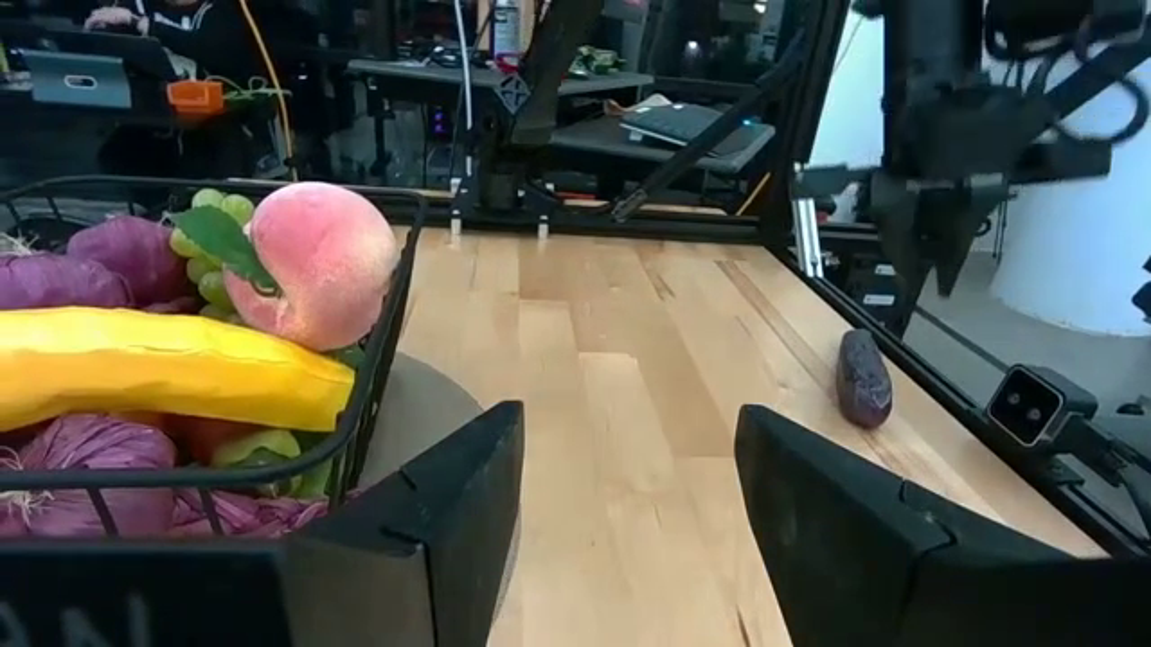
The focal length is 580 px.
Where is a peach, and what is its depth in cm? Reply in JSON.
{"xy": [321, 236], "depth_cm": 25.6}
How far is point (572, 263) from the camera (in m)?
0.707
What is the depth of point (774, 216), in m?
0.800
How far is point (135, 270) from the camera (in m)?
0.292
